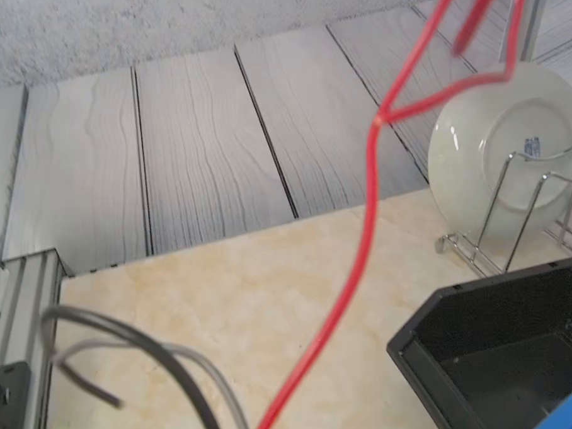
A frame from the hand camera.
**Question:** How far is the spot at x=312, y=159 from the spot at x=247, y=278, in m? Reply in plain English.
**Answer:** The actual distance between the spot at x=312, y=159 and the spot at x=247, y=278 is close to 0.217 m.

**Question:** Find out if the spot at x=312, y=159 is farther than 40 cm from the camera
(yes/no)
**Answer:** Yes.

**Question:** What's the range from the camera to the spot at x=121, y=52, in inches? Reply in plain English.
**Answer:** From the lens, the spot at x=121, y=52 is about 19.6 in away.

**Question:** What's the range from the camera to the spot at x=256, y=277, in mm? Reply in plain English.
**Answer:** The estimated depth of the spot at x=256, y=277 from the camera is 498 mm.

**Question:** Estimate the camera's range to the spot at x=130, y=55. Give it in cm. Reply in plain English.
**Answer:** The spot at x=130, y=55 has a depth from the camera of 50.3 cm.

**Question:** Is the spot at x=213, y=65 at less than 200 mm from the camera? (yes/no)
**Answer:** No.

